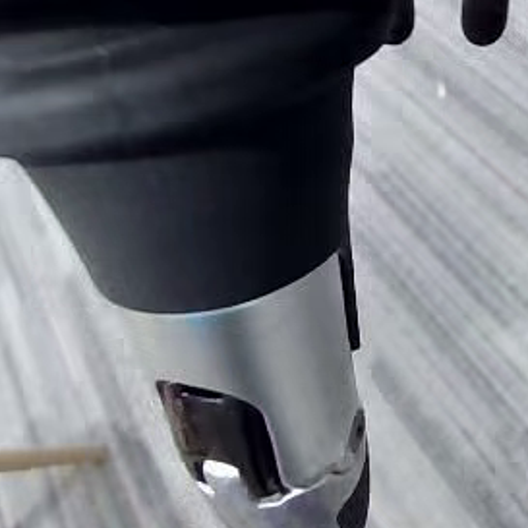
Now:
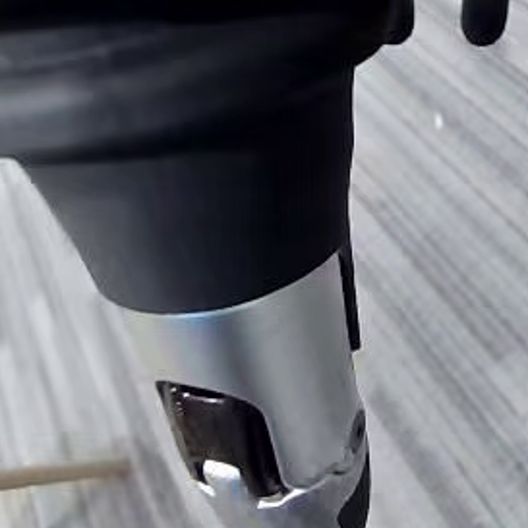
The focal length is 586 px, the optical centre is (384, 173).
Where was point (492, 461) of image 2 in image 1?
[501, 428]
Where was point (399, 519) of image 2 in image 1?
[402, 491]
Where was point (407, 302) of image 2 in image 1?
[409, 272]
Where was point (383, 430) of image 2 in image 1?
[384, 401]
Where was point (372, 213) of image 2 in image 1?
[372, 184]
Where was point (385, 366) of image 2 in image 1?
[387, 337]
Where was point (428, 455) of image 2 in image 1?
[433, 425]
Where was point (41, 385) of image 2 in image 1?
[7, 372]
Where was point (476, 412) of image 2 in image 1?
[484, 380]
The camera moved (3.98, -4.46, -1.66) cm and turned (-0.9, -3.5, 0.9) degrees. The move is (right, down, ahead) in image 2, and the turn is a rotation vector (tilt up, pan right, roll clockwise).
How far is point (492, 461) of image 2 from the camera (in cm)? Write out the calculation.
In image 1: (501, 428)
Lens distortion: small
Without the rotation = (501, 428) rotated by (0.9, 3.5, -0.9) degrees = (542, 419)
Parallax in x = 542 - 492 = 50 px
Pixels from centre = 542 - 384 = 158 px
Depth = (focal length * move right - pixels from centre * move ahead) / parallax = (586 * 3.98 - 158 * (-1.66)) / 50 = (2332.28 - (-262.28)) / 50 = 2594.56 / 50 = 51.9 cm
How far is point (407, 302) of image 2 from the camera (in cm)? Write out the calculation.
In image 1: (409, 272)
Lens distortion: small
Without the rotation = (409, 272) rotated by (0.9, 3.5, -0.9) degrees = (446, 262)
Parallax in y = 262 - 302 = -40 px
Pixels from centre = 262 - 173 = 89 px
Depth = (focal length * move down - pixels from centre * move ahead) / parallax = (586 * (-4.46) - 89 * (-1.66)) / (-40) = (-2613.56 - (-147.74)) / (-40) = -2465.82 / (-40) = 61.6 cm
